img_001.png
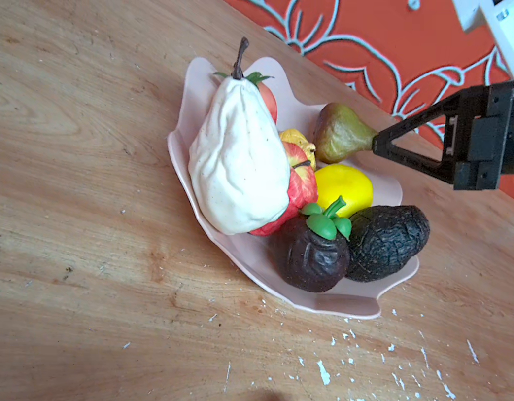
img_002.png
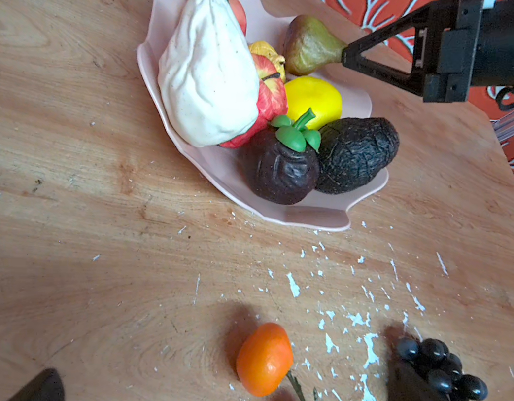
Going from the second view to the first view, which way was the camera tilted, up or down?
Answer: up
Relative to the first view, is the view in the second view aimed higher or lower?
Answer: lower
